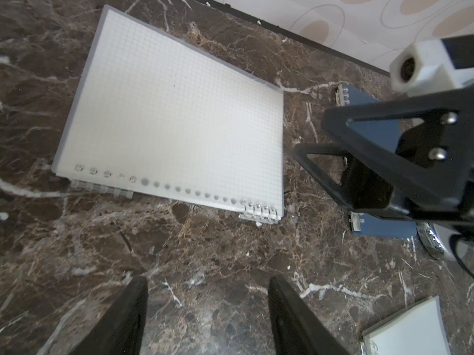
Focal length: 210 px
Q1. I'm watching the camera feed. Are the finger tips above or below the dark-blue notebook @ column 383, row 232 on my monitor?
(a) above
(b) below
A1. b

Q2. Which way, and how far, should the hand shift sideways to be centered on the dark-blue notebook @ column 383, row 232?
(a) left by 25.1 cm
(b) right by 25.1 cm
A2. b

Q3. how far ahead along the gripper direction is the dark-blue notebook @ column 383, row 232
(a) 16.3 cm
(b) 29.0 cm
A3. a

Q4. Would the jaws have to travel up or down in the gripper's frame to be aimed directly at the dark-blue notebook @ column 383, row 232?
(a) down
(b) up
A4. a

